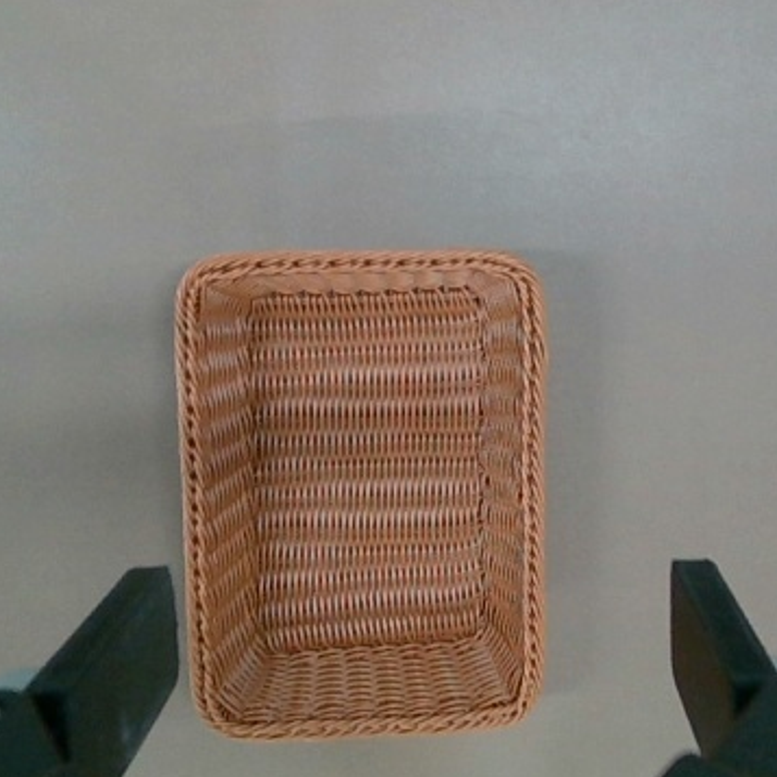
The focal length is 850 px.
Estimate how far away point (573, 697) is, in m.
0.656
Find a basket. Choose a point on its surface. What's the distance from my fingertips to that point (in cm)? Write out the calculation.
Where the fingertips would meet: pixel (424, 577), depth ≈ 16.4 cm
Basket: pixel (360, 388), depth ≈ 62.3 cm
Forward = object depth - fingertip depth = 62.3 - 16.4 = 45.9 cm
Right of the fingertips ≈ -7.7 cm
Down from the fingertips ≈ 2.7 cm
Straight-line distance = √(forward² + right² + down²) = √(45.9² + (-7.7)² + 2.7²) = 46.6 cm
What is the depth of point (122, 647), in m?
0.126
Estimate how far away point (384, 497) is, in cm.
63.2
